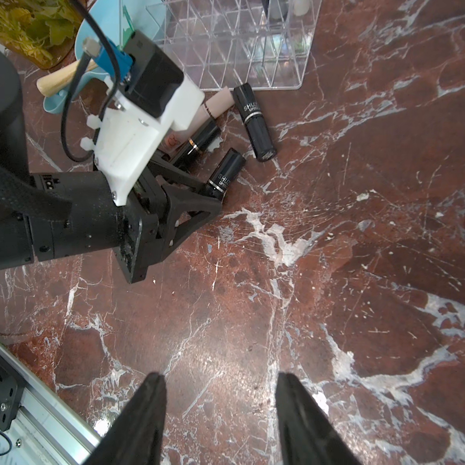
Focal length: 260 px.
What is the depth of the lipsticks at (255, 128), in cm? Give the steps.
Physical span ≈ 7.7 cm
Edges: (239, 85), (268, 159)
Apparent span = √((268 - 239)² + (159 - 85)²) = 79 px
Depth = focal length × physical span / apparent span = 260 × 7.7 / 79 = 25.3 cm
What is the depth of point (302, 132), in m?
0.25
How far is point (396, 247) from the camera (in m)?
0.20
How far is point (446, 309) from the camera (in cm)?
18.7
